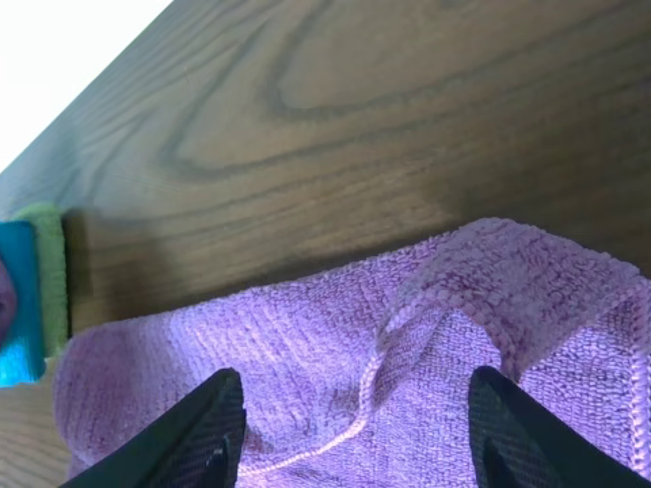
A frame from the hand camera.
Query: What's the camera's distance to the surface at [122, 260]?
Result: 30.3 centimetres
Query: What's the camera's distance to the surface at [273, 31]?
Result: 21.6 centimetres
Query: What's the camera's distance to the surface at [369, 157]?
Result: 17.3 centimetres
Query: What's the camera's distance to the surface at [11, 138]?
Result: 48.4 centimetres
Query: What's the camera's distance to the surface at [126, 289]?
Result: 29.7 centimetres
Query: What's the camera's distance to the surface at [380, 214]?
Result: 16.8 centimetres
